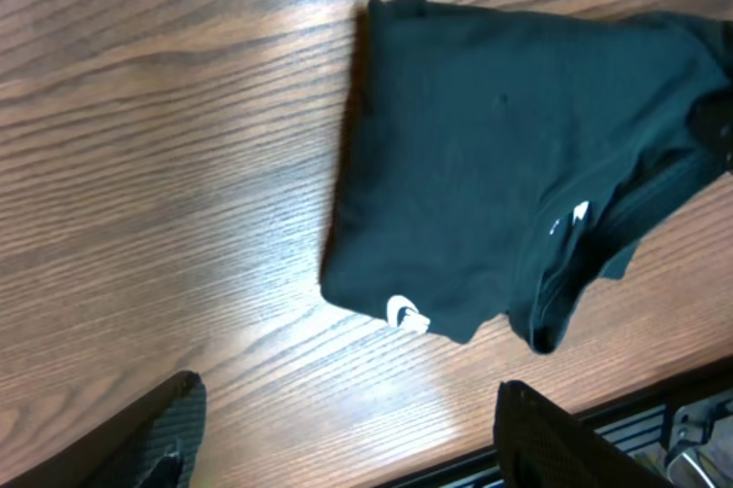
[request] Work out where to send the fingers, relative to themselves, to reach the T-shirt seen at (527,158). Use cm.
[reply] right 9.1cm, up 0.1cm and forward 16.2cm
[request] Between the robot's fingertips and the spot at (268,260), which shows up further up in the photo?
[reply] the spot at (268,260)
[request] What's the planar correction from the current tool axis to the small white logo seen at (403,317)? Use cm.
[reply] right 3.0cm and down 9.6cm
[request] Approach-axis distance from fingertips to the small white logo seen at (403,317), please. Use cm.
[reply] 15.6cm
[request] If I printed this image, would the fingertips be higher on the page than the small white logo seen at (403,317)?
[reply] no
